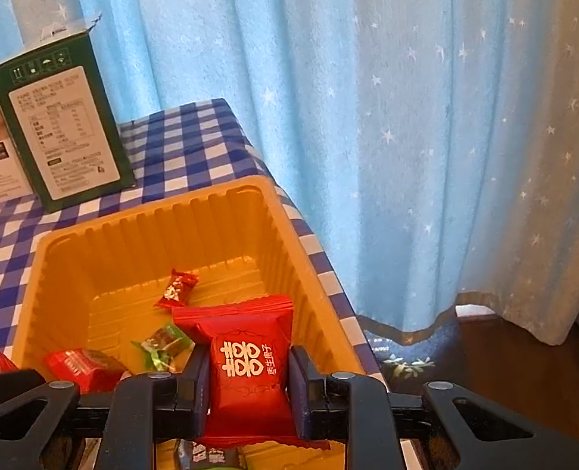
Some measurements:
distance from camera to the point at (391, 240) (millimeters)	971
3D distance between the point at (40, 107) and the point at (391, 240) (millimeters)	752
camera-to-point at (40, 107) distance (millimeters)	436
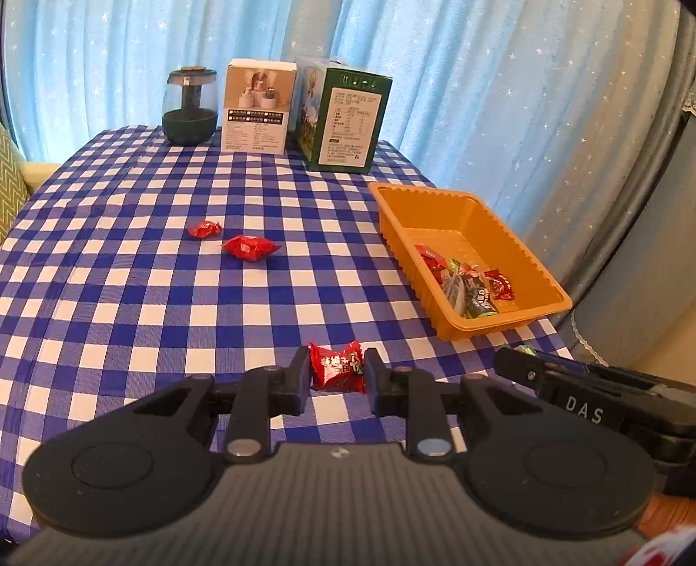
distance from camera to the point at (300, 94) (millimeters)	616
3D distance between the point at (300, 94) and the point at (449, 249) (millimeters)	448
camera-to-point at (568, 340) distance (millimeters)	1071
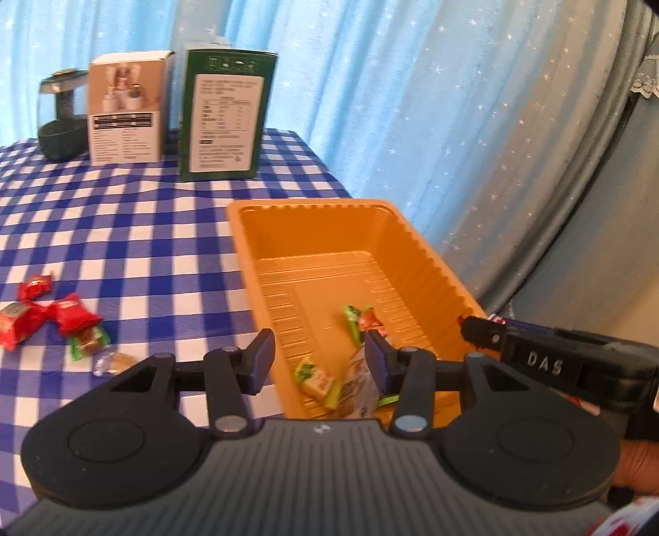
distance from camera to the point at (428, 427) (millimeters)	57
3D distance between the point at (384, 303) and the point at (462, 281) (millimeters)	956
camera-to-point at (550, 224) distance (millimeters)	891
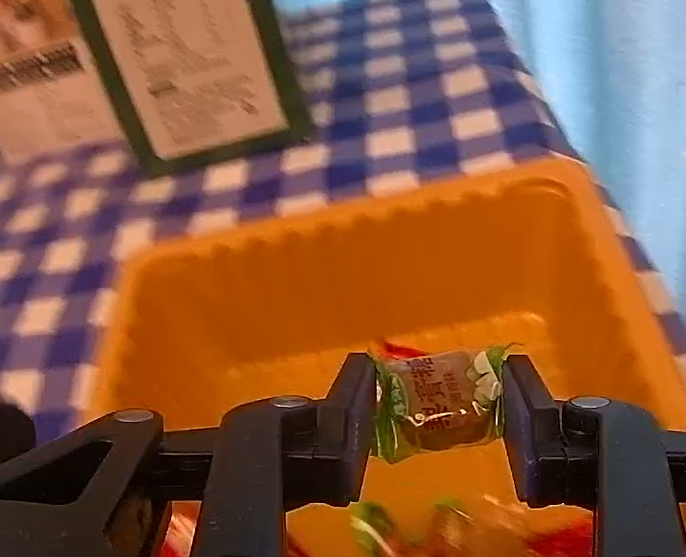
distance from camera to the point at (491, 187) (millimeters)	299
3D distance between the point at (28, 533) and the point at (606, 469) (millimeters)	64
camera-to-point at (28, 533) distance (millimeters)	65
